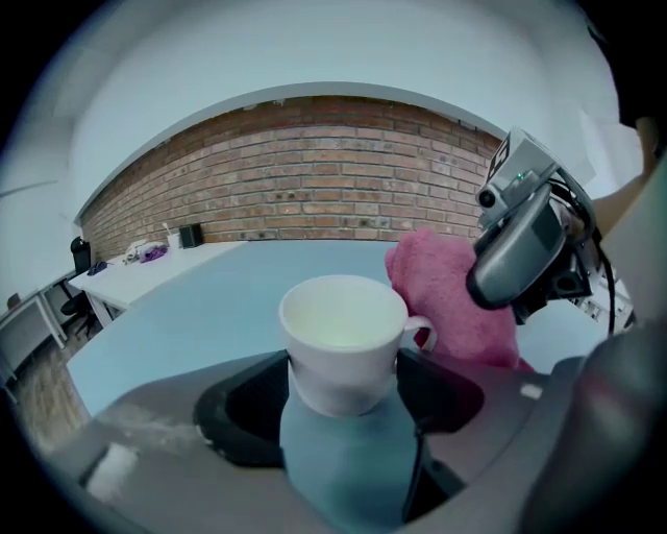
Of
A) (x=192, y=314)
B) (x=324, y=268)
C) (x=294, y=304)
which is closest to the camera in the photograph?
(x=294, y=304)

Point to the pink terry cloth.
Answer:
(447,304)

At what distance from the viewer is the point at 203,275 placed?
13.63 inches

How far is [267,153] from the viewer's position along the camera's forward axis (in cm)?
57.4

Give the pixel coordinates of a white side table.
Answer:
(156, 265)

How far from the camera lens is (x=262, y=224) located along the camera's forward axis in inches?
27.42

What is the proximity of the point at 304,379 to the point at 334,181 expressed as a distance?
70.1 centimetres

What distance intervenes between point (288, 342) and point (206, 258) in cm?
60.5

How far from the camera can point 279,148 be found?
0.567 meters

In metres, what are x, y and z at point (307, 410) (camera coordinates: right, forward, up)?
(-0.023, 0.101, -0.113)

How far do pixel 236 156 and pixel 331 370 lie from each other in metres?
0.902

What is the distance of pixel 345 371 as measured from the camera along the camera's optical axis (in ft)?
0.271

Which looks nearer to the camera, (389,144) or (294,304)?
(294,304)

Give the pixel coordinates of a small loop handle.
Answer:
(428, 325)

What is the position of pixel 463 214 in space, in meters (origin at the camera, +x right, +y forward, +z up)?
(0.651, 0.653, 0.290)

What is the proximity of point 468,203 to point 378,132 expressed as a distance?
1.848 feet

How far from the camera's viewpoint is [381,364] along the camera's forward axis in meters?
0.088

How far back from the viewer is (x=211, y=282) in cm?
31.5

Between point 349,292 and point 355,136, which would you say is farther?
point 355,136

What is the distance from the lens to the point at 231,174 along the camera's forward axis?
0.602 m

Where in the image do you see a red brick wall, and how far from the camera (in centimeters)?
[302, 155], 58.2 centimeters
